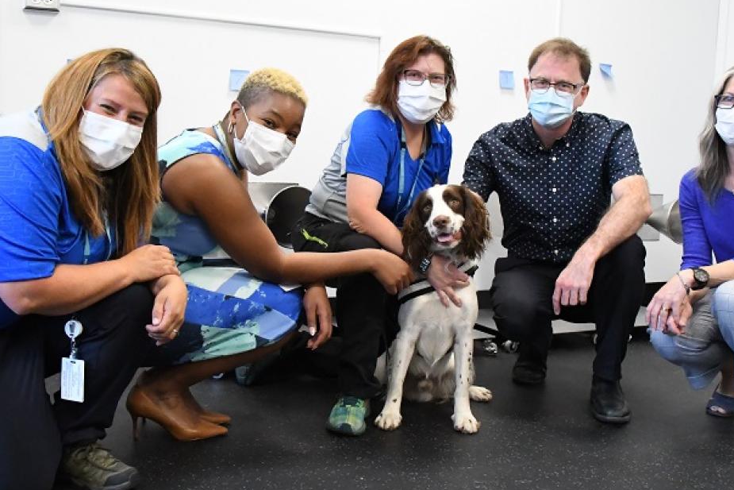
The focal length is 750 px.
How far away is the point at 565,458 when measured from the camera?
2113 mm

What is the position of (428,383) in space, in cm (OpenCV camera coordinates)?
(20, 46, 254)

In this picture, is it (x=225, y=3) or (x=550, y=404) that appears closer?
(x=550, y=404)

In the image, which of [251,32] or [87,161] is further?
[251,32]

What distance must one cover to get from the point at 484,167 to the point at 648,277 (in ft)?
7.05

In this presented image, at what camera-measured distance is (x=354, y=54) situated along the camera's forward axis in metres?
3.54

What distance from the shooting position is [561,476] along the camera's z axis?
198cm

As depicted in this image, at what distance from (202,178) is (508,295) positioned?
3.93 feet

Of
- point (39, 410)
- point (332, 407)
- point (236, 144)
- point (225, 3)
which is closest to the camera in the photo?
point (39, 410)

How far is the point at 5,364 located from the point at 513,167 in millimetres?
1789

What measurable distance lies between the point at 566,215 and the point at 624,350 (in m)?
0.50

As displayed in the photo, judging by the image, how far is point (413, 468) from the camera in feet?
6.52

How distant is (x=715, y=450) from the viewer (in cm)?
223

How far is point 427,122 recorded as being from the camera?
2567 millimetres

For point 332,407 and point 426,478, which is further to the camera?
point 332,407

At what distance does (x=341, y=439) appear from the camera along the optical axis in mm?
2183

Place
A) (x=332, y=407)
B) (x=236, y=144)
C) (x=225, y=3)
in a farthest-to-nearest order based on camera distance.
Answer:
(x=225, y=3)
(x=332, y=407)
(x=236, y=144)

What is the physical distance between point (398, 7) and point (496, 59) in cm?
62

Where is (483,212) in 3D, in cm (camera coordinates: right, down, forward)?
(37, -10, 238)

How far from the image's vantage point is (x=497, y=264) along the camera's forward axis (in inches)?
114

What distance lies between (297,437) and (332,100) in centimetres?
181

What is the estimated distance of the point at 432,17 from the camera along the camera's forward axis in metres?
3.72

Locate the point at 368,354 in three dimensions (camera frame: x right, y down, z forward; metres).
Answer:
(0.00, 0.33, 2.27)
